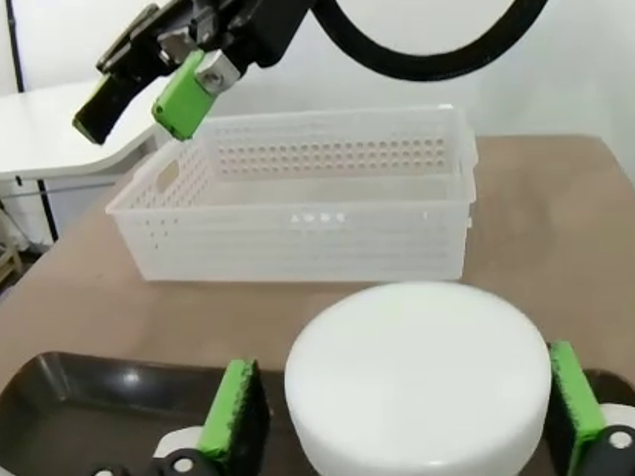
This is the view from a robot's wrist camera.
1. Estimate the camera's range to pixel (589,225). Tell me briefly.
Roughly 0.444 meters from the viewpoint.
2. Find the difference in distance from the camera, pixel (309,55) versus pixel (260,303). Tell me briefly.
0.841 meters, approximately.
3. Find the depth of pixel (263,213). Tell me briefly.
Close to 0.385 meters.
4. I'm trying to figure out if pixel (49,43) or pixel (45,109) is closer to the camera. Which? Tell me briefly.
Looks like pixel (45,109).
5. depth from camera for pixel (315,245)
Answer in a sentence.
The camera is 0.398 meters from pixel (315,245).
6. Next, the distance between pixel (49,43) and pixel (315,245). Answer in a sentence.
My estimate is 1.523 meters.
7. how far is it pixel (309,55) to pixel (45,109)
Answer in a sentence.
That's roughly 0.616 meters.
